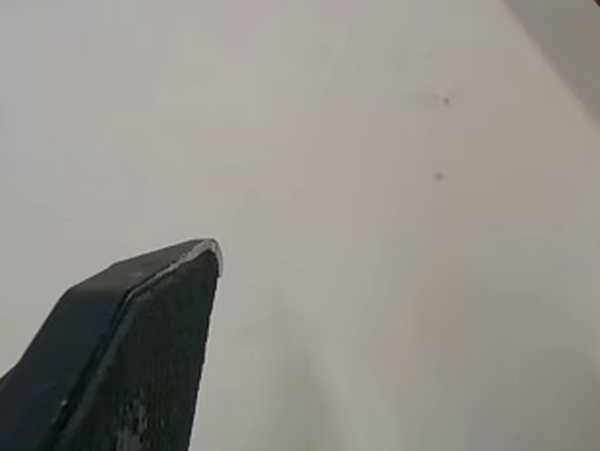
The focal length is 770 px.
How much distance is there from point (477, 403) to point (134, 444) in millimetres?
70

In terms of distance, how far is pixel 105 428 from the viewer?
6.9 centimetres

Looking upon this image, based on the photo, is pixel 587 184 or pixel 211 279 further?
pixel 587 184

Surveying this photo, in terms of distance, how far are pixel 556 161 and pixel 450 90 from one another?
31 mm

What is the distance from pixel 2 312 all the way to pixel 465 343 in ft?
0.280

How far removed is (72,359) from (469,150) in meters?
0.110

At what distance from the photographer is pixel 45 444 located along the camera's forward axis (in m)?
0.062

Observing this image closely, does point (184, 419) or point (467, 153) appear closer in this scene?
point (184, 419)

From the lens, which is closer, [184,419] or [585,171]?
[184,419]

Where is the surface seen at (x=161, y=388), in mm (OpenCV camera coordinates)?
(-14, 17, 83)

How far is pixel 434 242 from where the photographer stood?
0.147m

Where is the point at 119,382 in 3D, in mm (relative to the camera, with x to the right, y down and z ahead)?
(-16, 14, 72)

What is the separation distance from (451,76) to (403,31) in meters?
0.020

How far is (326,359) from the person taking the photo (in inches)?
5.33

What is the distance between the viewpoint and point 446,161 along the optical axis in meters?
0.160

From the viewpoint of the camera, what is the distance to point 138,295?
79mm

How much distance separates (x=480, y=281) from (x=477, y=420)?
0.027 meters

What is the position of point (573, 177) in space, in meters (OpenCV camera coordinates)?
(0.057, -0.010, 0.153)

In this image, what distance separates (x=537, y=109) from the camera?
0.543 ft

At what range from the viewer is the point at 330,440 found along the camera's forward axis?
0.416 ft

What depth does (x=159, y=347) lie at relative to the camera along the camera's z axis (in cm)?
8.2
